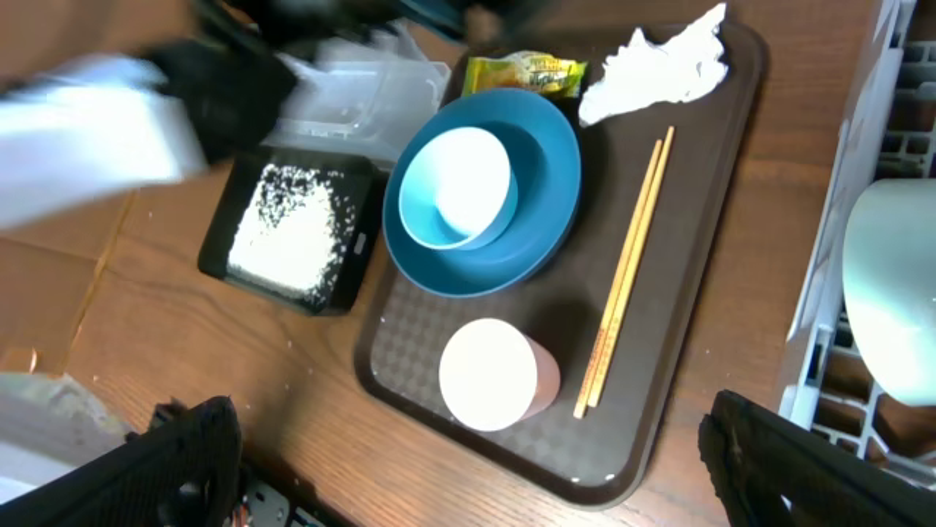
Prompt: In the photo, does the brown tray at (x=582, y=456) sit to the right or to the left of the fingertips?
Response: right

Prompt: Does the tissue need moving right or left to be centred horizontally in the frame?
Response: left

Prompt: Can you tell me which way the gripper should slide sideways to line up with the yellow-green snack wrapper?
Response: right

Prompt: As seen in this image, should the gripper go up or down to move away from the brown tray at (x=582, y=456)?
Response: up

Prompt: Regarding the picture, is the brown tray at (x=582, y=456) down or up from the yellow-green snack wrapper?
Response: down

Prompt: In image coordinates, must the brown tray at (x=582, y=456) move up or down to reach the tissue?
Response: up

